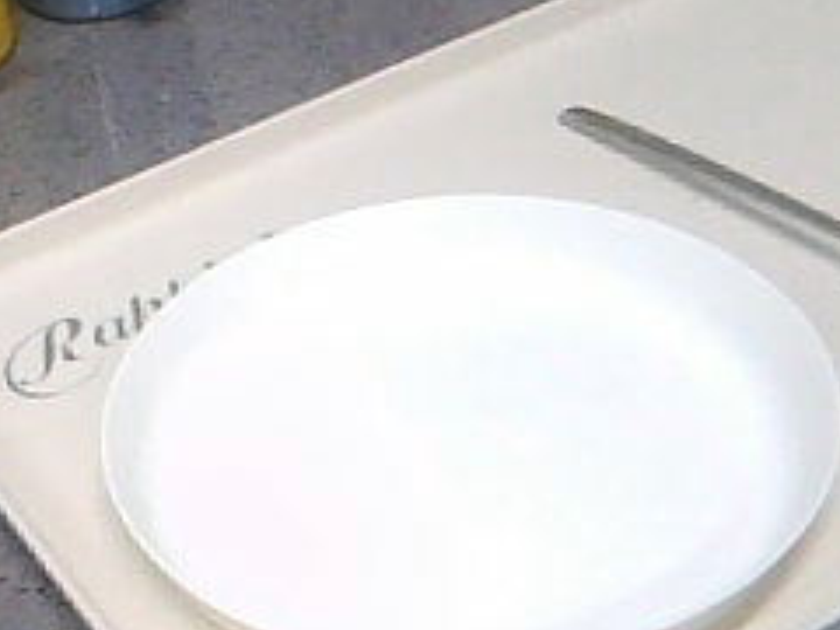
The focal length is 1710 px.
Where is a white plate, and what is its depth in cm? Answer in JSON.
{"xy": [449, 446], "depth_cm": 44.3}
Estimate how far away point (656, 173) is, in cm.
52.8
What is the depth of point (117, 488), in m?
0.43
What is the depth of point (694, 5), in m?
0.60
